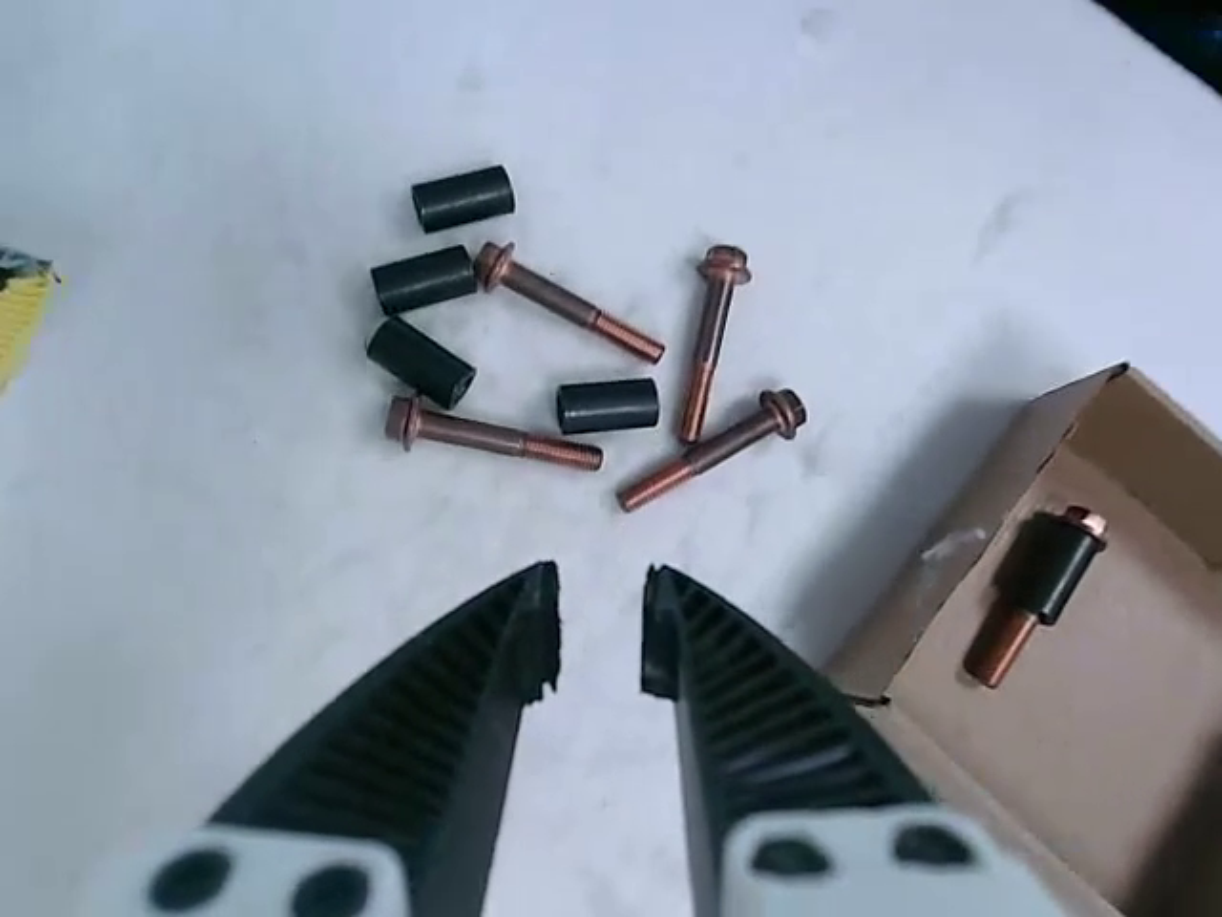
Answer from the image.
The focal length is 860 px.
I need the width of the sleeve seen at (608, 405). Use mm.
About 17 millimeters, judging by the image.
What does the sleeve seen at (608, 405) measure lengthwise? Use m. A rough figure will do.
around 0.04 meters
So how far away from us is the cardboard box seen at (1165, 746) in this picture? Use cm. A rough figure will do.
Approximately 32 centimeters.
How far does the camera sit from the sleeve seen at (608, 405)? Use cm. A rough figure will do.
It's about 30 centimeters away.
